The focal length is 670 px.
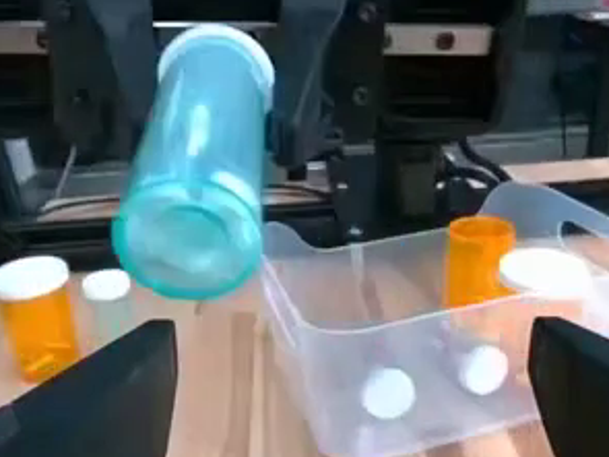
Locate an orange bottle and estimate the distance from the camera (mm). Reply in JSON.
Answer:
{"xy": [477, 257], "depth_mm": 388}

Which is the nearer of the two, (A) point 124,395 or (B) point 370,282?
(A) point 124,395

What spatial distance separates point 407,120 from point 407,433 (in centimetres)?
17.2

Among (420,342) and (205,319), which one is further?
(205,319)

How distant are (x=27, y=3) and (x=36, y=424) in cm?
15.8

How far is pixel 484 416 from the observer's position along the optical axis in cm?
33.1

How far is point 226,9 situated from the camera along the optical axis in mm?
193

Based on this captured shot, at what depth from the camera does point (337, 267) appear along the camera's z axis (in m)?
0.462

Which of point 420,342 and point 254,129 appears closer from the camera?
point 254,129

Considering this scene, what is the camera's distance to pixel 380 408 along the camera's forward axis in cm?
30.8

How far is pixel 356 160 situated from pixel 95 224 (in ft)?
0.809

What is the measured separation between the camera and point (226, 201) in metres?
0.094

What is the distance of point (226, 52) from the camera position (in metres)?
0.139

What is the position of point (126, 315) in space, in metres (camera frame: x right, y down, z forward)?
(-0.106, 0.051, 0.397)

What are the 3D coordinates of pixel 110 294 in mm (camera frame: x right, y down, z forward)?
(-112, 38, 383)

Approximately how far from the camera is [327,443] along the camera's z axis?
1.055 feet

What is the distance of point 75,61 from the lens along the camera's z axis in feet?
0.600

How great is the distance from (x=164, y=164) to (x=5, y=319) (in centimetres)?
32.5
